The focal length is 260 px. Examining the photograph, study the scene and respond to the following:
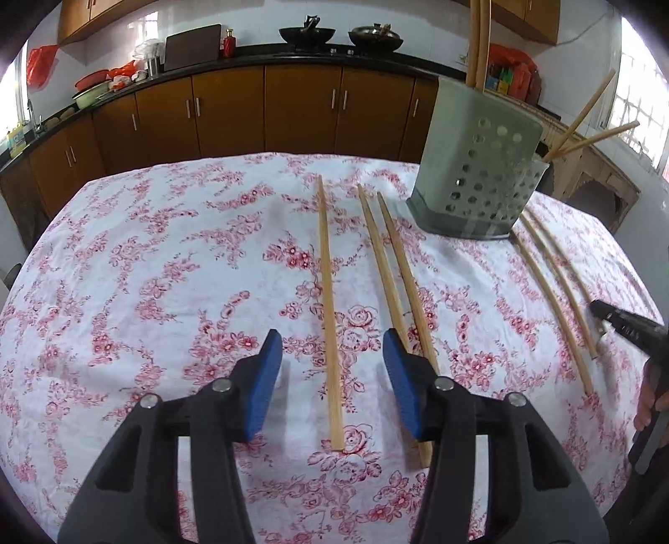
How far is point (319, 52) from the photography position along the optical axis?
3.324ft

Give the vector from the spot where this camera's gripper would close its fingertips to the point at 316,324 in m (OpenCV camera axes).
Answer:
(-0.011, -0.002, 0.031)

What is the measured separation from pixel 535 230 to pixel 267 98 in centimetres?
127.3

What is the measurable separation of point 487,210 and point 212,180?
30.7cm

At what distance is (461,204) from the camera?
21.2cm

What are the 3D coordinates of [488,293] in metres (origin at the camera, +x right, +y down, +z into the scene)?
(0.134, 0.017, 0.193)

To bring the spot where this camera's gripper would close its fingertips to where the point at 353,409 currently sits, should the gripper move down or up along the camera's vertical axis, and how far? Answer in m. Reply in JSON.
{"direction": "down", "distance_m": 0.040}

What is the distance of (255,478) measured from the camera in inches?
3.76

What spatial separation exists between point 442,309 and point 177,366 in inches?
7.35

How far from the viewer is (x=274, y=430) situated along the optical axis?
0.115 m

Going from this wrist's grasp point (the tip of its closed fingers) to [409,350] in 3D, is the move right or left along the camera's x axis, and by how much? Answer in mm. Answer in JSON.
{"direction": "right", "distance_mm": 49}

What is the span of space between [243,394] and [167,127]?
1.554 meters

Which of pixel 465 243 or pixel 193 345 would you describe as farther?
pixel 465 243

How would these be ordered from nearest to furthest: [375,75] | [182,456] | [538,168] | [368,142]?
[182,456], [538,168], [375,75], [368,142]

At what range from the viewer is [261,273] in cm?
18.6

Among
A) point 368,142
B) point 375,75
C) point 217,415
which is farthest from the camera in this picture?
point 368,142

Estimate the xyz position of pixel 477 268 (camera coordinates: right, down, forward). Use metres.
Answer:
(0.133, -0.004, 0.212)

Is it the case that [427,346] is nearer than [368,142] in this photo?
Yes

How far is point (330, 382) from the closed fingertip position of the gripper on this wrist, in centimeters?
2.8

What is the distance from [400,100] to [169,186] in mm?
1282

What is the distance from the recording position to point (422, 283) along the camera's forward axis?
0.637 feet

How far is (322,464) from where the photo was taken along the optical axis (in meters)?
0.105

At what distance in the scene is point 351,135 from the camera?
49.29 inches

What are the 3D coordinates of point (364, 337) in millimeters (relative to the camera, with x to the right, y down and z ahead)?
(20, 41, 159)

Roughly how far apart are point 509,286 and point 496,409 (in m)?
0.178

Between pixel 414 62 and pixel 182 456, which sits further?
pixel 414 62

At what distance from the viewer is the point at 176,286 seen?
0.168 metres
